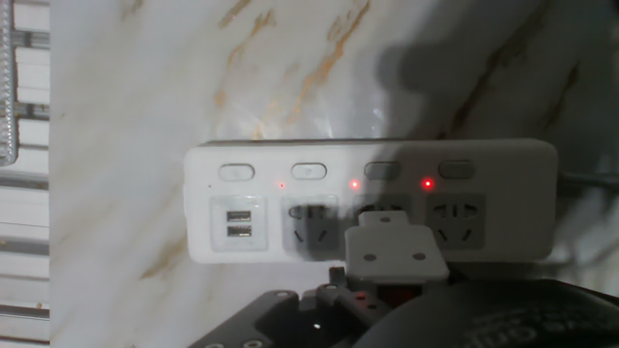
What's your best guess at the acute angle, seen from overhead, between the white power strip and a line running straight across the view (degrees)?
0
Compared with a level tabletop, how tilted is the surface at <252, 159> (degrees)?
15
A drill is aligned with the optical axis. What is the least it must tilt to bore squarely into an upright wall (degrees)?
82
